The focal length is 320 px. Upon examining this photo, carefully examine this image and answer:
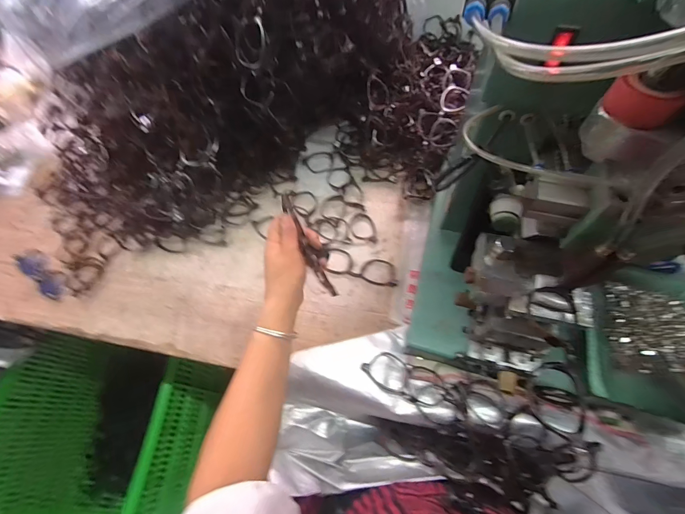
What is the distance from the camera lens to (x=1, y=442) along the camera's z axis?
1070 millimetres

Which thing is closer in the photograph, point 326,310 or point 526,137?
point 526,137

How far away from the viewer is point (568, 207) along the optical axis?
10.27 inches

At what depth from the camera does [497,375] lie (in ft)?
1.36

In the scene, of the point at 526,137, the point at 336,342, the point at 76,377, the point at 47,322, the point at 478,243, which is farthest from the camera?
the point at 76,377

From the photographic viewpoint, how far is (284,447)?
478 millimetres

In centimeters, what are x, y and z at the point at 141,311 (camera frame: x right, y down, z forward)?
(-37.6, 10.1, 59.7)

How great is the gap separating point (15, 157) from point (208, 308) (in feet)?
2.53

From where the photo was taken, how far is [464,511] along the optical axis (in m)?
0.34

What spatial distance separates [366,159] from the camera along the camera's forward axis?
29.12 inches

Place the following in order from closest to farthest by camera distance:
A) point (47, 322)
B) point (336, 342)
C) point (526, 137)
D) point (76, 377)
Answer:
point (526, 137) < point (336, 342) < point (47, 322) < point (76, 377)

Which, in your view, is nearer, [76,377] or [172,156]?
[172,156]

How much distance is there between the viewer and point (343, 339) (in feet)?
1.73

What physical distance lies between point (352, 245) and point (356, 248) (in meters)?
0.01

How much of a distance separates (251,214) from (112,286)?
0.30 meters

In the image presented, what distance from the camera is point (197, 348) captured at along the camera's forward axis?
54.8 centimetres

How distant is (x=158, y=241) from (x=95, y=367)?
4.126ft

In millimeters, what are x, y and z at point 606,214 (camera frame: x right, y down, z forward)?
(204, -33, 246)

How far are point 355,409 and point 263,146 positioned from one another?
540 mm

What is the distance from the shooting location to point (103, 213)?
71.8 centimetres

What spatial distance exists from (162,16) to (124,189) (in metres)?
0.33

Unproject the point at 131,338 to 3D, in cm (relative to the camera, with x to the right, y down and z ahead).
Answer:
(-38.0, 14.6, 57.4)

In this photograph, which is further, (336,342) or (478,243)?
(336,342)
